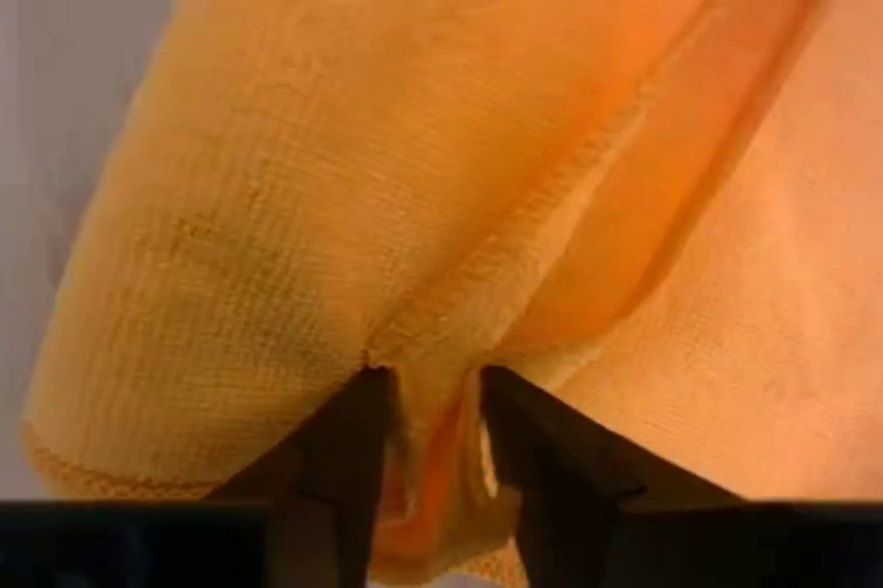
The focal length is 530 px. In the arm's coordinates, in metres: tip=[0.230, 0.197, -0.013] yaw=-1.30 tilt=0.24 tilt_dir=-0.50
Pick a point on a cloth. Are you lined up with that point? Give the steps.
Cloth: at (429, 384)
Where the gripper would land: (440, 382)
Offset right in the image ≈ -0.002 m
Offset up in the image ≈ 0.000 m
Image right, in the arm's axes = (cos(yaw), sin(yaw)) = (cos(-1.30), sin(-1.30)) = (0.267, -0.964)
Image up, in the arm's axes = (-sin(yaw), cos(yaw)) = (0.964, 0.267)
Move = offset right · image right + offset up · image up = -0.002 · (0.267, -0.964) + 0.000 · (0.964, 0.267) = (-0.001, 0.002) m
Goal = tip + move = (0.230, 0.197) + (-0.001, 0.002) = (0.229, 0.199) m
Distance to move = √((-0.001)² + 0.002²) = 0.002 m
Lined up (within 0.02 m)? 0.002 < 0.02, so yes
